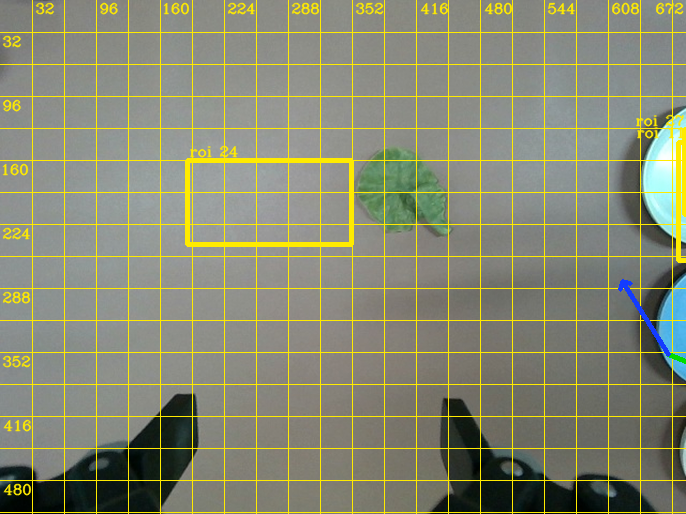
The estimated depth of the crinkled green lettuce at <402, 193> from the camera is 58.3 cm.
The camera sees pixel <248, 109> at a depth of 57.7 cm.
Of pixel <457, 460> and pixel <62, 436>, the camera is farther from pixel <62, 436>.
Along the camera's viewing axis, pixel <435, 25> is 56.1 cm out.
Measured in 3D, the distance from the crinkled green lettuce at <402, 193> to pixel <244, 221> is 22.7 cm.
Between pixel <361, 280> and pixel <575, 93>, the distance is 39.3 cm.
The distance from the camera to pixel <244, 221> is 59.6 cm.
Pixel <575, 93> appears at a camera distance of 56.9 cm.
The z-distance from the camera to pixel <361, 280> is 60.4 cm.
